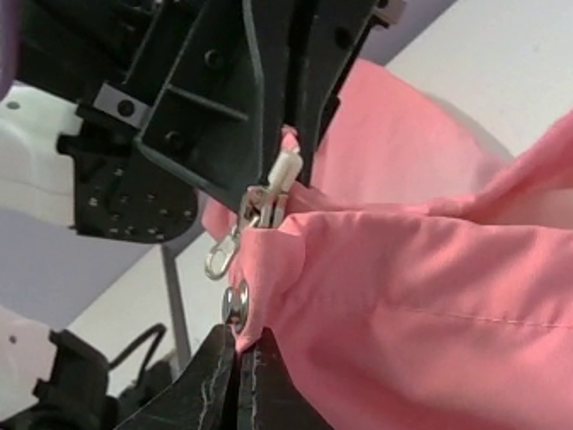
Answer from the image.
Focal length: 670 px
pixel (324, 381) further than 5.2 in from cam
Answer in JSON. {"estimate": true}
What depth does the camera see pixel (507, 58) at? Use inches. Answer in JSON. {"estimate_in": 23.1}
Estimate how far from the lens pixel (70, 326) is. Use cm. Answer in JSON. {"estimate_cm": 86.0}
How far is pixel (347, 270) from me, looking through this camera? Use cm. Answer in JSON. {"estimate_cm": 17.0}
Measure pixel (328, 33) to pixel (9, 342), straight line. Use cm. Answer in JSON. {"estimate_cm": 36.5}
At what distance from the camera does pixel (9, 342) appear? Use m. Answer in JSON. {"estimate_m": 0.465}
